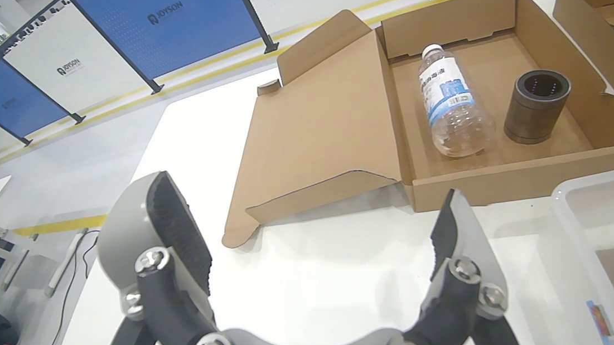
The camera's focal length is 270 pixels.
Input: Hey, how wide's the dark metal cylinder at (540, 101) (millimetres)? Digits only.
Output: 50
